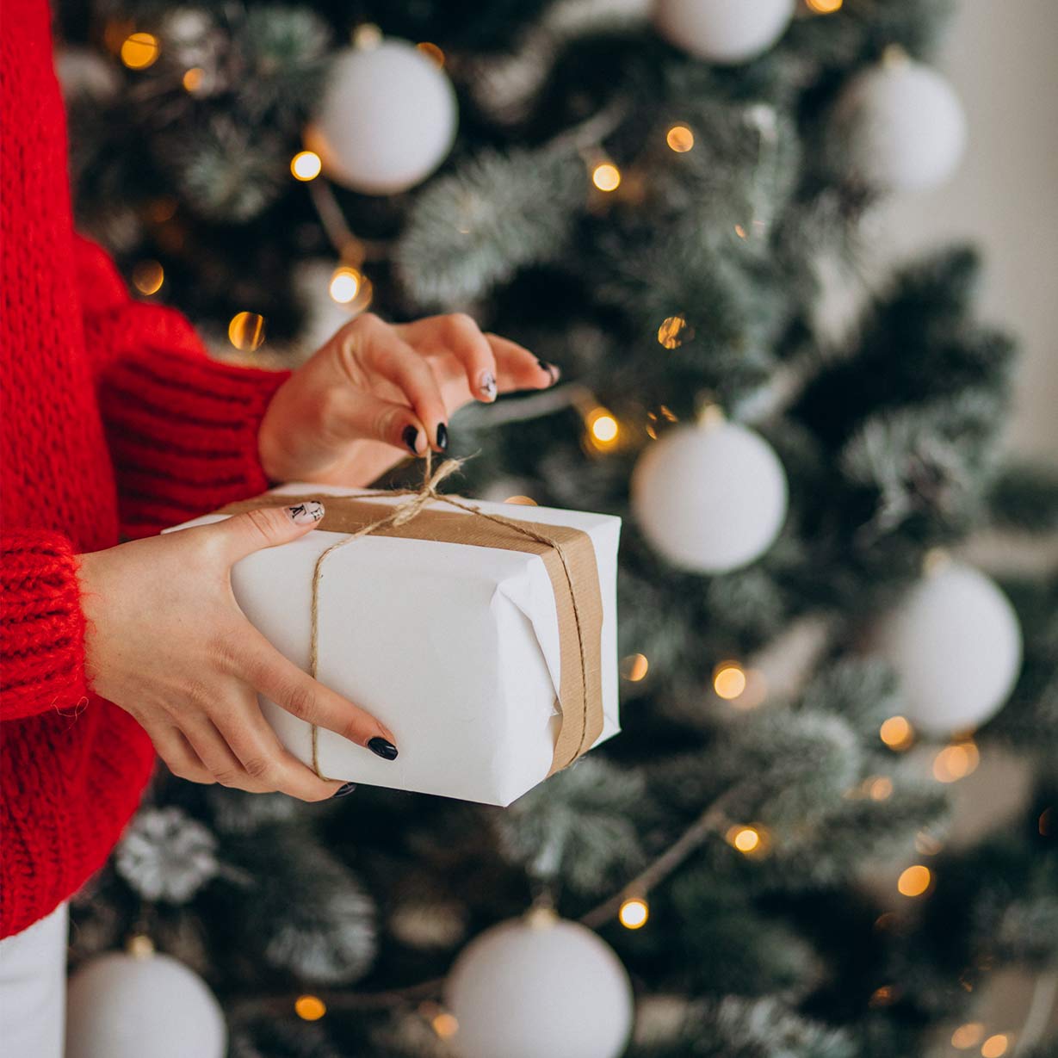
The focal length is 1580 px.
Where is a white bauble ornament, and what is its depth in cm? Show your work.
Pixel: (953, 647)
Endpoints: (951, 733), (953, 563)
Apparent size = sqrt((953 - 951)^2 + (733 - 563)^2) = 170 px
Physical size ≈ 9.9 cm
Distance from the camera = focal length * physical size / apparent size = 1580 * 9.9 / 170 = 92.0 cm
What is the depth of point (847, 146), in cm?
88.1
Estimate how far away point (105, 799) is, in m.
0.65
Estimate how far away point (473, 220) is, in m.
0.83
